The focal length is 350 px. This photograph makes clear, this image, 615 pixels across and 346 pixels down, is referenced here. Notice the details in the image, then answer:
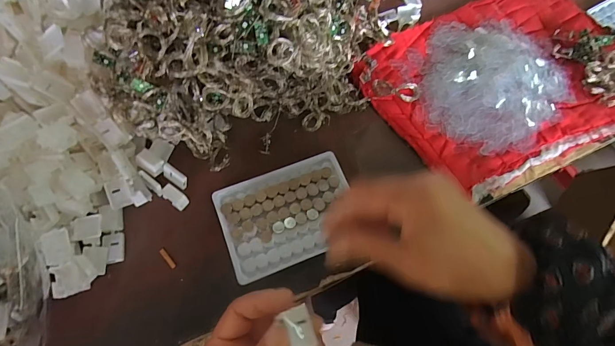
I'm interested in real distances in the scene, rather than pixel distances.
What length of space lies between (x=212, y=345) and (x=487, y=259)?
191mm

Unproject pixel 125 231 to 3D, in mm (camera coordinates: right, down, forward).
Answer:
(-180, 58, 346)

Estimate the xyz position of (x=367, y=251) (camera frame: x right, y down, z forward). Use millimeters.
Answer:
(40, 52, 233)

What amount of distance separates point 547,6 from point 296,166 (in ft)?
1.260

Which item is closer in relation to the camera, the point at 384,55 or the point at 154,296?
the point at 154,296

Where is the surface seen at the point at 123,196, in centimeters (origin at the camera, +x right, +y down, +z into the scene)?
(-17.5, 2.3, 33.3)

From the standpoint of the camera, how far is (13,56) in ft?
1.054

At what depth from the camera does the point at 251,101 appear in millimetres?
334

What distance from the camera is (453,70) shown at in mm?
401

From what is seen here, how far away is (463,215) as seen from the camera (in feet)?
0.694

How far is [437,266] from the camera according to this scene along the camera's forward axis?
217 mm

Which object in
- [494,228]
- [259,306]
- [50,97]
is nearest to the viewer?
[494,228]

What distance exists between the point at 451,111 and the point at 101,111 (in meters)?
0.358

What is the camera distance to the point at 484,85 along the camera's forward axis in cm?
38.7

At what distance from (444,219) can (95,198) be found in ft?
1.034

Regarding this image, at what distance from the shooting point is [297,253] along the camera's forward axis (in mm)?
332

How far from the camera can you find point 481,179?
14.28 inches

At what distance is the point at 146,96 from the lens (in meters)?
0.313

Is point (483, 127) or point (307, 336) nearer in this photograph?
point (307, 336)

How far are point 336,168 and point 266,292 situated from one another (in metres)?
0.160

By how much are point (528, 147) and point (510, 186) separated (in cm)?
5.0

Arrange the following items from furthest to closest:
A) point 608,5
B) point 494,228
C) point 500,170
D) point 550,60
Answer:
point 608,5 > point 550,60 > point 500,170 > point 494,228

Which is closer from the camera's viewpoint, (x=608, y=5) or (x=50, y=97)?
(x=50, y=97)
